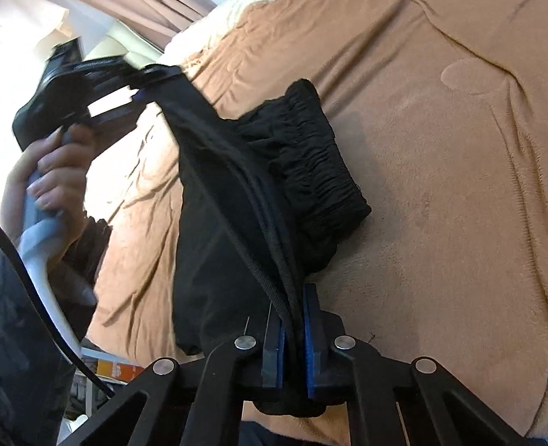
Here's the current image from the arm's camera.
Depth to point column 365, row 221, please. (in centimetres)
Roughly 17.8 centimetres.
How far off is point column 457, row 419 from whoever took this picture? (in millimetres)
Roughly 46 millimetres.
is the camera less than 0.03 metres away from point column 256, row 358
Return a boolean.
False
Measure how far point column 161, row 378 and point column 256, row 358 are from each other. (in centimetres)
Roughly 3.0 centimetres.
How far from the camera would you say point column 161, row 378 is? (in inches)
Roughly 2.5 inches.
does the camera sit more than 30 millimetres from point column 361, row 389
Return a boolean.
True
